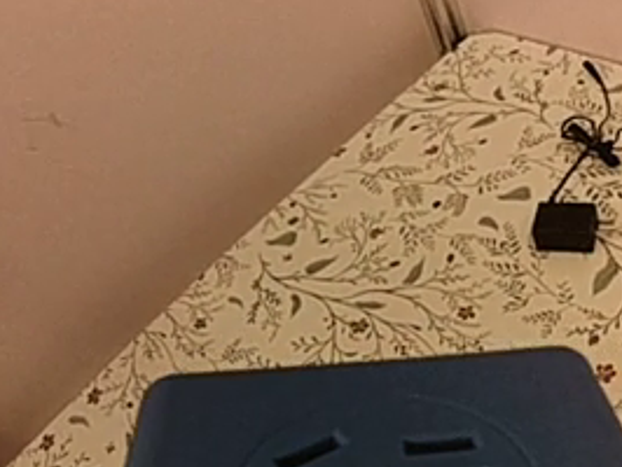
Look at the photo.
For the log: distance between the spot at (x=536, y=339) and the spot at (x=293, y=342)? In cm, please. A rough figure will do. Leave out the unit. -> 21
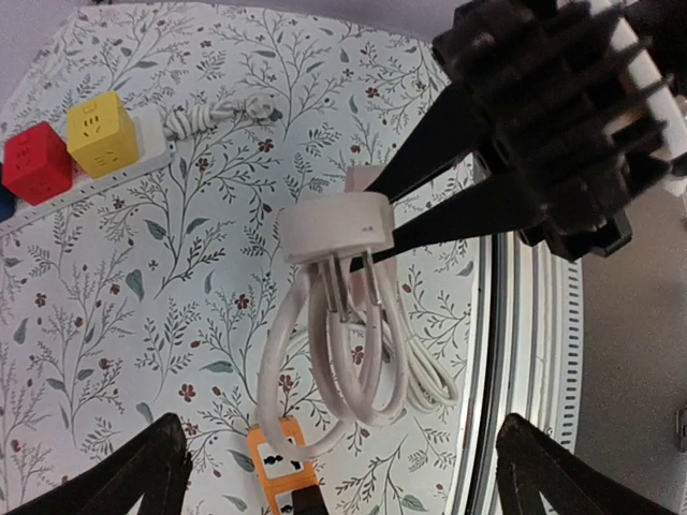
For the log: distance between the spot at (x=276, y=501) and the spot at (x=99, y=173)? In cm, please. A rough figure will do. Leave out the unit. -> 37
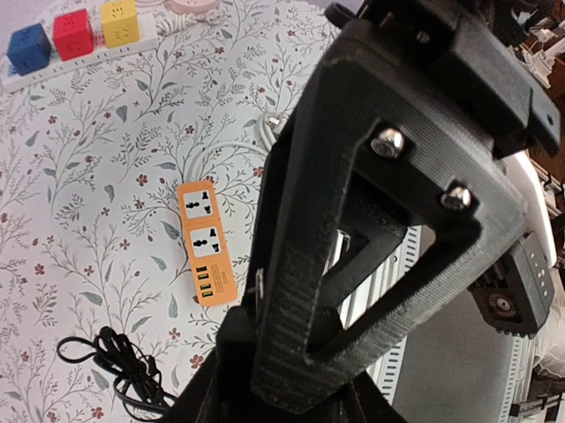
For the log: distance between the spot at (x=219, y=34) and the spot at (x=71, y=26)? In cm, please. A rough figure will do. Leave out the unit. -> 27
